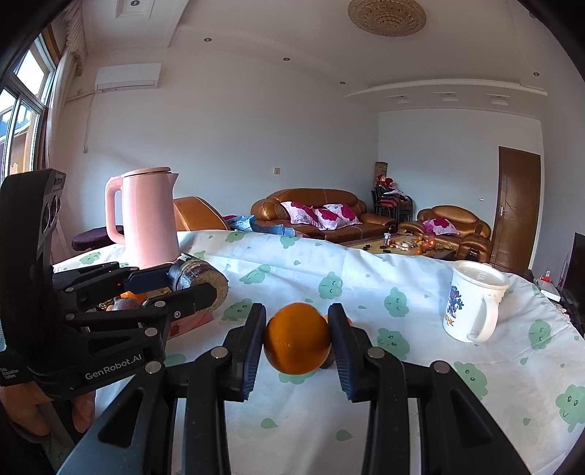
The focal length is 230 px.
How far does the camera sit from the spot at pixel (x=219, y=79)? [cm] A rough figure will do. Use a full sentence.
The camera is separated from the spot at pixel (x=219, y=79) by 209 cm.
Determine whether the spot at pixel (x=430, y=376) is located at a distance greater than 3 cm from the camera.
yes
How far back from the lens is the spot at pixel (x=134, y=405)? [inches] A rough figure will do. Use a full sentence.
The estimated depth of the spot at pixel (x=134, y=405) from the camera is 2 in.
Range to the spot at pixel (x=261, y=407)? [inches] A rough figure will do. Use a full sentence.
From the viewpoint of this photo, the spot at pixel (x=261, y=407) is 6 in away.
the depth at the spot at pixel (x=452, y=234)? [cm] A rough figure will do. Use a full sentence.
The estimated depth of the spot at pixel (x=452, y=234) from the camera is 270 cm.
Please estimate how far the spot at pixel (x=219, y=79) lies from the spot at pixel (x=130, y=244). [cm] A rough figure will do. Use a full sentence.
A string stretched from the spot at pixel (x=219, y=79) to the spot at pixel (x=130, y=244) would measure 280 cm.
